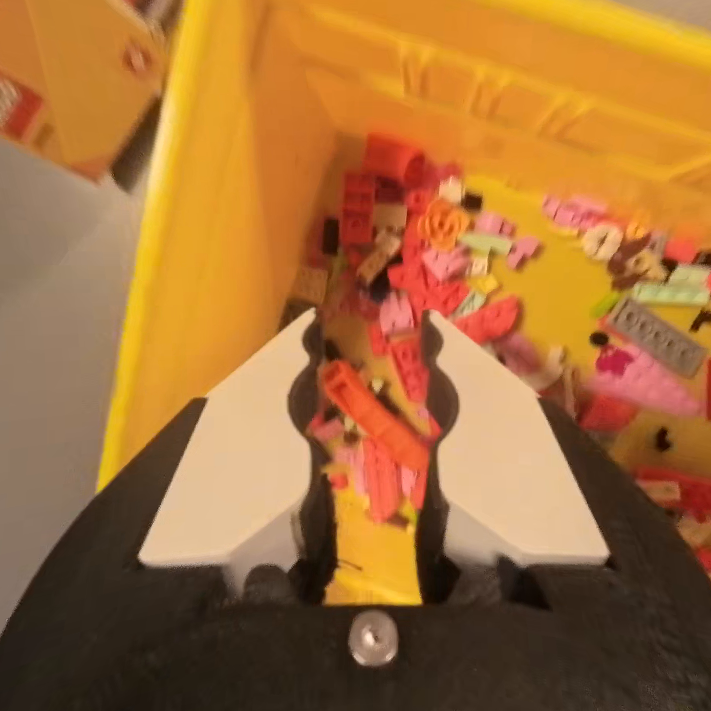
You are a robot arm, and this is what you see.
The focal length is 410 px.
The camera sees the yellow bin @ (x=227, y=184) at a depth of 13.4 cm.
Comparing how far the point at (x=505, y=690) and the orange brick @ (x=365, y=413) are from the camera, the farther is the orange brick @ (x=365, y=413).
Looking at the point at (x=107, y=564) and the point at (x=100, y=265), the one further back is the point at (x=100, y=265).
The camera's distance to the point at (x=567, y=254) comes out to 18.7 cm.
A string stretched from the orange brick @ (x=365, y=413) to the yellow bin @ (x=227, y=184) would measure 12.0 cm.
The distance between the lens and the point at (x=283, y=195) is 16.8 cm.
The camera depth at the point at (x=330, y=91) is 15.8 cm.
